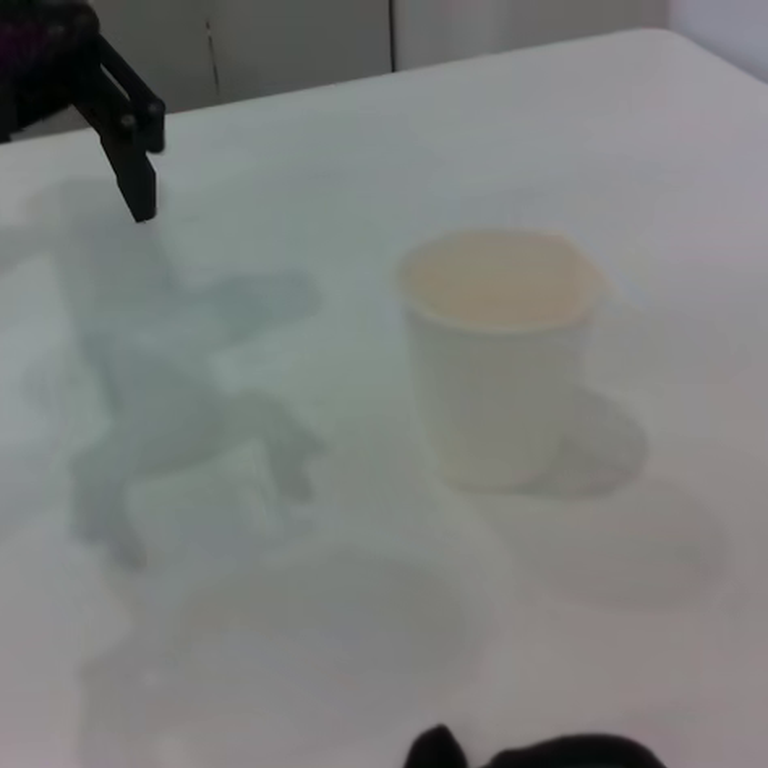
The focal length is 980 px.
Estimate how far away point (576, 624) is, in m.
0.34
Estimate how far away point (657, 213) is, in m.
0.55
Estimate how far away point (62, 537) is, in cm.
39.8
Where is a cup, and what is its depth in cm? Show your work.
Position in the image: (499, 300)
Opposite edges: (492, 230), (535, 478)
Span in the image = √((535 − 492)² + (478 − 230)²) = 252 px
Actual span ≈ 10.1 cm
Distance = focal length × actual span ÷ span in the image = 980 × 10.1 ÷ 252 = 39.3 cm
